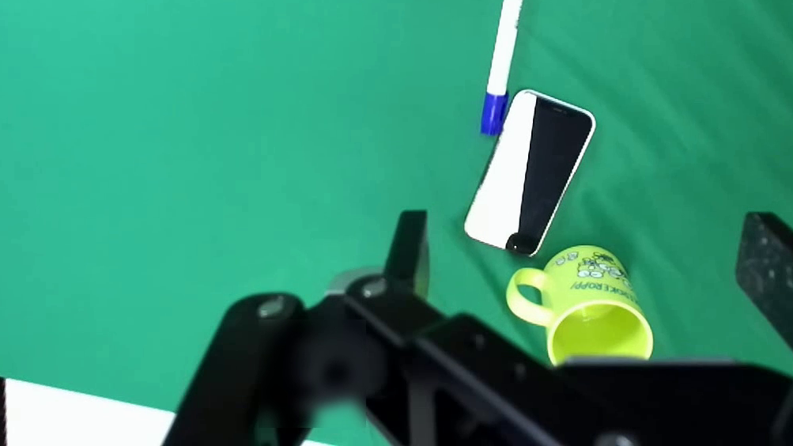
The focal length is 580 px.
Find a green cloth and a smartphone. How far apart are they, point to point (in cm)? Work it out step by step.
Green cloth: at (235, 25), depth ≈ 48.6 cm
Smartphone: at (548, 130), depth ≈ 50.8 cm
Offset in the image plane ≈ 27.9 cm
Depth offset = 50.8 − 48.6 = 2.2 cm
Total distance = √(offset in the image plane² + depth offset²) = √(27.9² + 2.2²) = 28.0 cm
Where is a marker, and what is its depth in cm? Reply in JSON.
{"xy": [495, 103], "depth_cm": 49.6}
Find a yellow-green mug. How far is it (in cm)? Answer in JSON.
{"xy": [568, 285], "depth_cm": 50.0}
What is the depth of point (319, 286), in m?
0.571
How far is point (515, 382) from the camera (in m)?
0.083
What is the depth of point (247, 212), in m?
0.545
